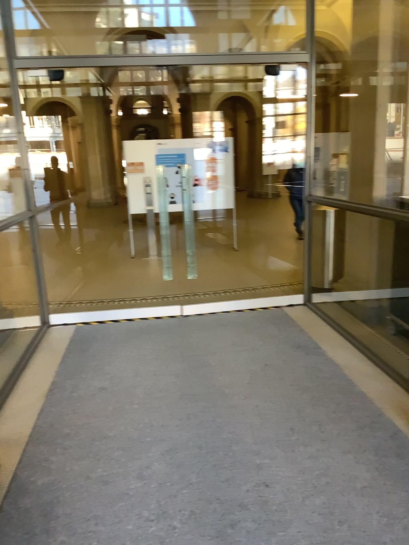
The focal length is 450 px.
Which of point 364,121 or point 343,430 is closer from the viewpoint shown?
point 343,430

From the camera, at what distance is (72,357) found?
12.1 feet

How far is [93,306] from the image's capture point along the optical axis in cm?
470

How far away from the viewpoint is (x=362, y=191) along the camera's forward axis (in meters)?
4.14

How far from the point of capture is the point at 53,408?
2.92 metres

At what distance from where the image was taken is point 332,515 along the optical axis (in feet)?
6.44

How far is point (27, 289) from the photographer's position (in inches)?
197

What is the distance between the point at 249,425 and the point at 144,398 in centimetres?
75

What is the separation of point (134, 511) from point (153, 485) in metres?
0.17

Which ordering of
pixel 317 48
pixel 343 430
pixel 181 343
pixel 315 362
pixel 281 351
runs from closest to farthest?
pixel 343 430, pixel 315 362, pixel 281 351, pixel 181 343, pixel 317 48

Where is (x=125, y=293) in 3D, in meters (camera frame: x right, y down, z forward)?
(-0.85, 0.30, 4.92)

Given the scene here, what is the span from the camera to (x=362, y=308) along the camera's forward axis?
440cm

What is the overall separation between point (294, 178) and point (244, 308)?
1455mm

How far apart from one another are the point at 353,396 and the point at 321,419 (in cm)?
36

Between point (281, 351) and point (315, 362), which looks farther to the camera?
point (281, 351)

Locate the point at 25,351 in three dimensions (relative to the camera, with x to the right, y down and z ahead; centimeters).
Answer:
(-152, 72, 385)

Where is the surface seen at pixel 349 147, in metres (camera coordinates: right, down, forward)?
(1.35, -1.11, 4.18)

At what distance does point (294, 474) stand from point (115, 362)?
1.79 meters

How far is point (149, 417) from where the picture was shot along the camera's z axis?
279 centimetres

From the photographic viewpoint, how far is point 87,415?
2832mm

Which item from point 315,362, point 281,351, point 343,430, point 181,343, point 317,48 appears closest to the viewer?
point 343,430

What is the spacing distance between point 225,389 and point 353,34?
3.30 meters
